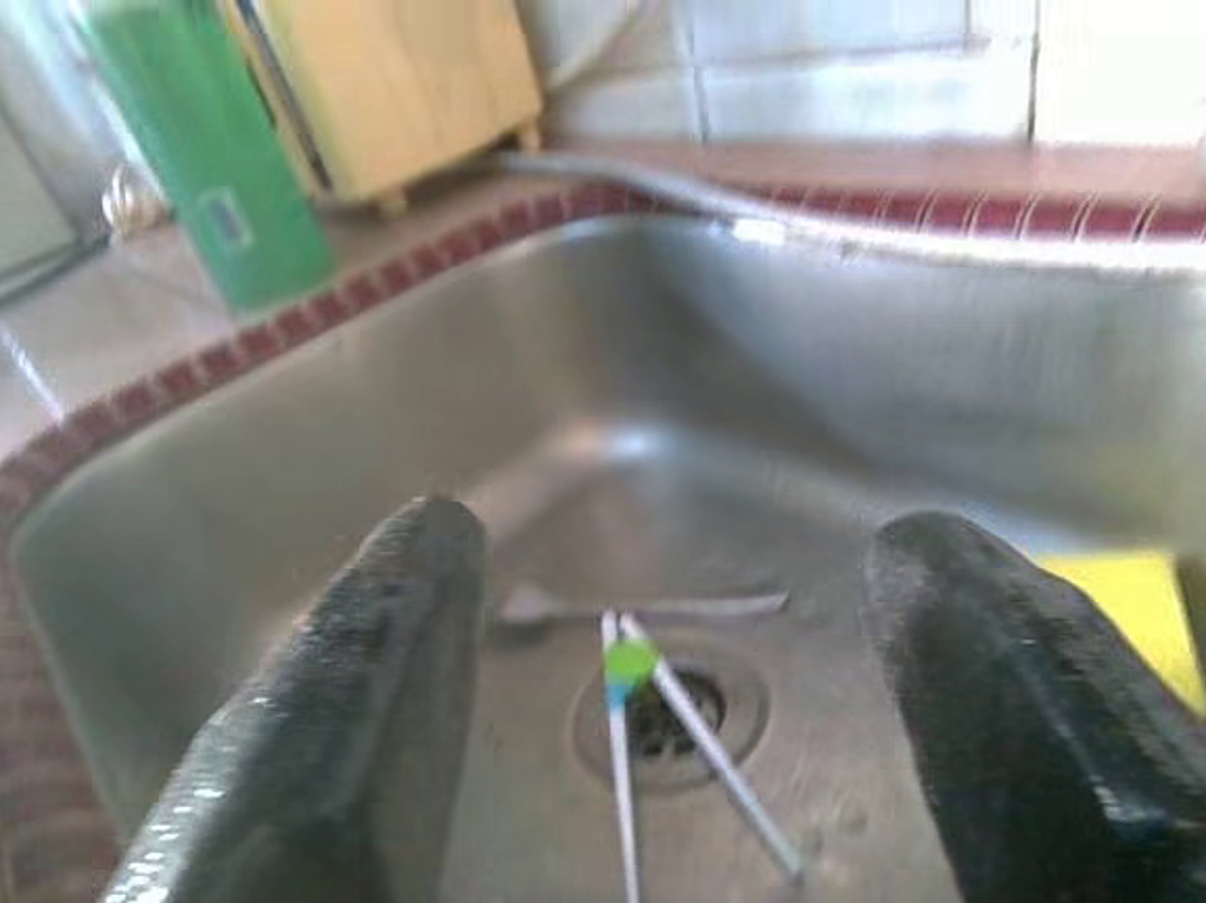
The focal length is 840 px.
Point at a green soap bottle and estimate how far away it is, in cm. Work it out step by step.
Pixel: (164, 53)
Edge pixels: (151, 165), (264, 109)
Span in the image = √((264 - 151)² + (165 - 109)²) = 126 px
Real span ≈ 5.7 cm
Depth = focal length · real span / span in the image = 840 · 5.7 / 126 = 38.0 cm
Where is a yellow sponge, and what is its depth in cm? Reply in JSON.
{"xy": [1131, 584], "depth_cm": 30.4}
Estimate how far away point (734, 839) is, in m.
0.306
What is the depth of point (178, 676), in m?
0.379
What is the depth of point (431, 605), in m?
0.075
